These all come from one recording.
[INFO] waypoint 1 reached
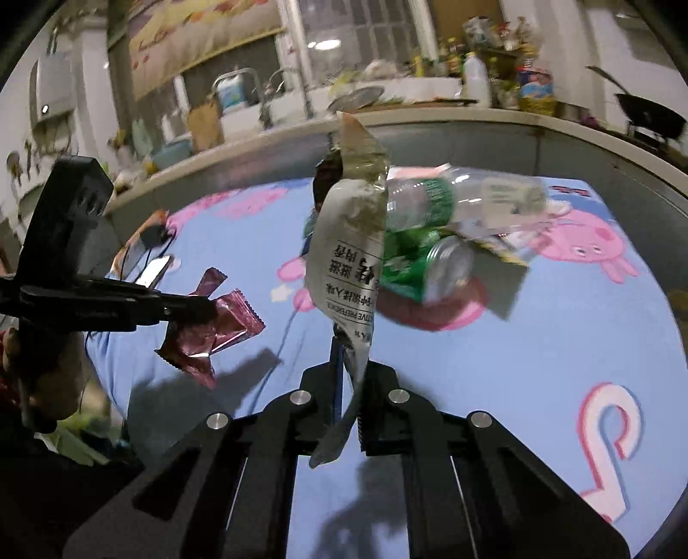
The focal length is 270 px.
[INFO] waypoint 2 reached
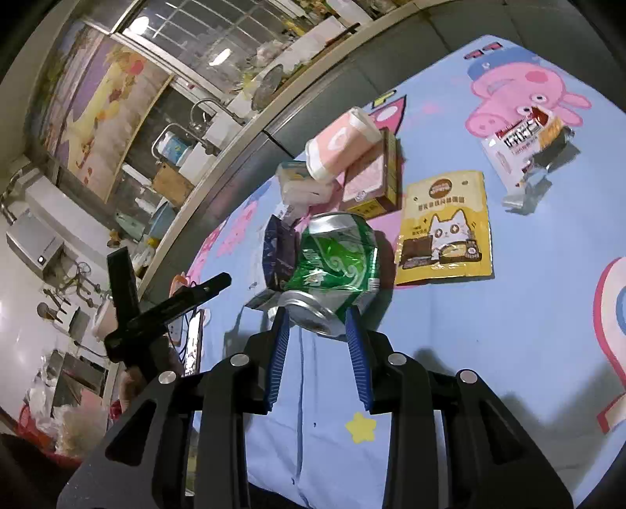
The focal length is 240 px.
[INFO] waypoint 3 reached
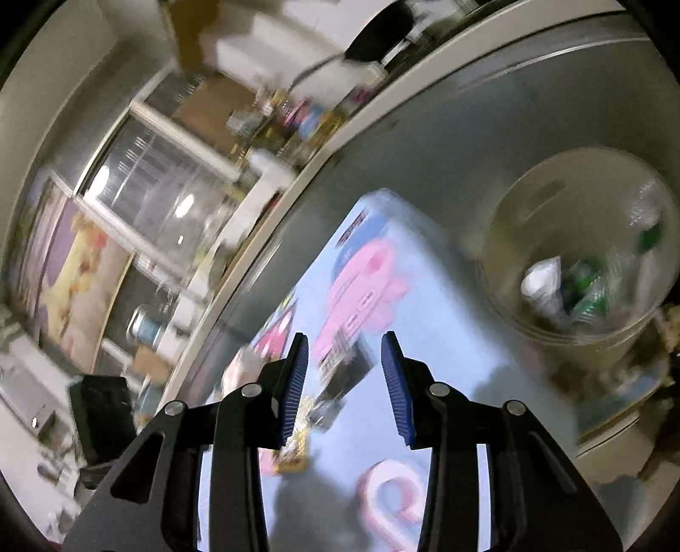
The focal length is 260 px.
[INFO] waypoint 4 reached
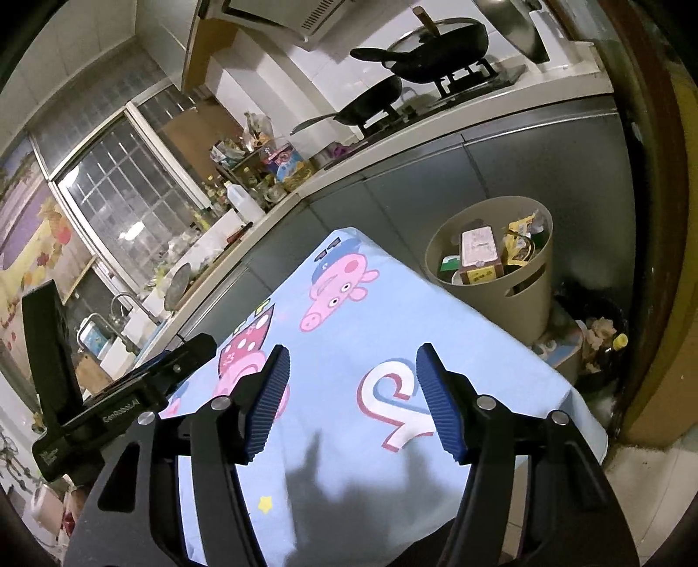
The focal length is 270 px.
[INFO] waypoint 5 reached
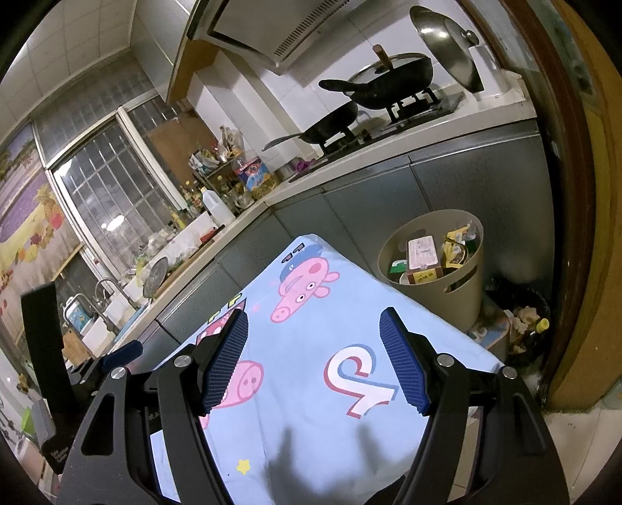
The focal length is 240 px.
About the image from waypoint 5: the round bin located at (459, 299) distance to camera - 351 mm
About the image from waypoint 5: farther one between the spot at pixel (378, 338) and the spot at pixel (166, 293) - The spot at pixel (166, 293)
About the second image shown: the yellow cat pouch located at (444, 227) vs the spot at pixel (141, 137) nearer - The yellow cat pouch located at (444, 227)
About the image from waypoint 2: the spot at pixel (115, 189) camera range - 1287 mm
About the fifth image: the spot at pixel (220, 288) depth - 1010 mm
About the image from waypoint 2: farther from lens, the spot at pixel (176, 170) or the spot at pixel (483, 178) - The spot at pixel (176, 170)
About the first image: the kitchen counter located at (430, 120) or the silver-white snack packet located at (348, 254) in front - The silver-white snack packet
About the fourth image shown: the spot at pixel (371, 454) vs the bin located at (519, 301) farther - The bin located at (519, 301)
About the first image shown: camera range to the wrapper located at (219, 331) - 180 mm
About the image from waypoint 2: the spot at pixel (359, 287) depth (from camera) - 171 mm
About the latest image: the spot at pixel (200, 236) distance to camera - 1337 mm
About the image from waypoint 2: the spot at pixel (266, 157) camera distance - 787 mm
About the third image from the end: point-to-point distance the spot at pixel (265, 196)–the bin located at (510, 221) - 1234 mm
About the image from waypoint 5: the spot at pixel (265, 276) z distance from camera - 658 mm
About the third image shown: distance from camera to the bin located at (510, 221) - 228 mm
